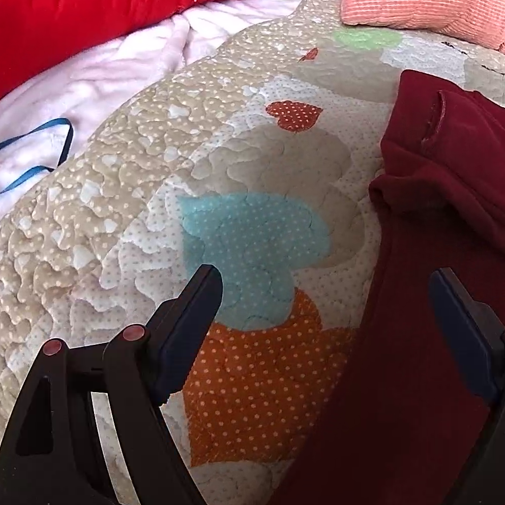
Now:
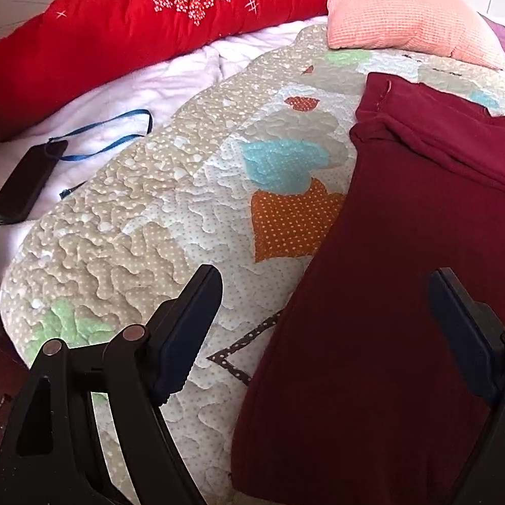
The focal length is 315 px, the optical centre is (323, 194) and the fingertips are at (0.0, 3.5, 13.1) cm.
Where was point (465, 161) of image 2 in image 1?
out of view
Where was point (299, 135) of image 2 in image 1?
[281, 182]
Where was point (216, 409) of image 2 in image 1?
out of view
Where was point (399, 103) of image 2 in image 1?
[458, 142]
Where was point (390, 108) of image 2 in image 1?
[446, 153]
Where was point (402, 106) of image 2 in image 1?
[462, 148]
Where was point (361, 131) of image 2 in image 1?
[393, 194]
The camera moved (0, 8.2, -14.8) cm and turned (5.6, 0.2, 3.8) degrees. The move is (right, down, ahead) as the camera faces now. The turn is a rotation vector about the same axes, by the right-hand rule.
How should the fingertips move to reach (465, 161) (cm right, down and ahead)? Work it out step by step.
Same point in image 1: out of view, so can't triangulate
Depth by eye ≈ 31.4 cm
Right of the camera ≈ 15.2 cm
Down from the camera ≈ -3.5 cm
From the fingertips = (right, down, depth) - fingertips = (15.2, -3.5, 31.4) - (0.0, 3.5, 13.1) = (15.2, -7.0, 18.3) cm
Is that point where the fingertips would close? no
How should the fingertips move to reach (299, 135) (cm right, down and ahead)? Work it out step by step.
Same point in image 1: (281, 182)
Lens distortion: small
Corrected for the turn = (281, 182) rotated by (-5.6, -0.2, -3.8) degrees = (280, 216)
Parallax in y = 216 - 135 = 81 px
Pixels from centre = 216 - 194 = 22 px
Depth = (focal length * move down - pixels from centre * move ahead) / parallax = (315 * 8.2 - 22 * (-14.8)) / 81 = (2583 - (-325.6)) / 81 = 2908.6 / 81 = 35.9 cm
Right of the camera = (x - centre x) * depth / focal length = (299 - 323) * 35.9 / 315 = -2.7 cm
Down from the camera = (y - centre y) * depth / focal length = (135 - 194) * 35.9 / 315 = -6.7 cm
From the fingertips = (right, down, depth) - fingertips = (-2.7, -6.7, 35.9) - (0.0, 3.5, 13.1) = (-2.7, -10.2, 22.8) cm
Is that point where the fingertips would close? no
